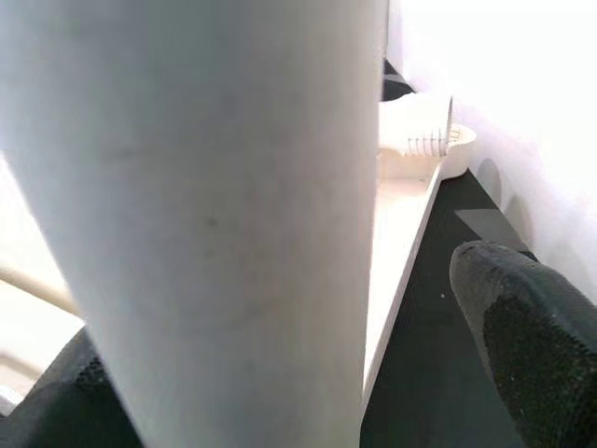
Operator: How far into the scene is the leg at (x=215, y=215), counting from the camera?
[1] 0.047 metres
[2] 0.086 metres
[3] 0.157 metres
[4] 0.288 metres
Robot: [1] 0.047 metres
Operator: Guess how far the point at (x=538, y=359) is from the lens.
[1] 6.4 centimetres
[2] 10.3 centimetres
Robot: [1] 6.4 centimetres
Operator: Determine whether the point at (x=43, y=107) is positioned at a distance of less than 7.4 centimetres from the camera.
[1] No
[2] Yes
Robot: [2] Yes
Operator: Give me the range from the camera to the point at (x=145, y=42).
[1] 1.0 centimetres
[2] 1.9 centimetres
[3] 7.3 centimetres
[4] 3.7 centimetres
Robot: [4] 3.7 centimetres
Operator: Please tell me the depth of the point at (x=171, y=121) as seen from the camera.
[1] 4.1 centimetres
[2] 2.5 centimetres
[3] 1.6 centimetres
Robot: [1] 4.1 centimetres
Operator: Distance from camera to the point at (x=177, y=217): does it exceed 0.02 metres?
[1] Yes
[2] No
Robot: [1] Yes
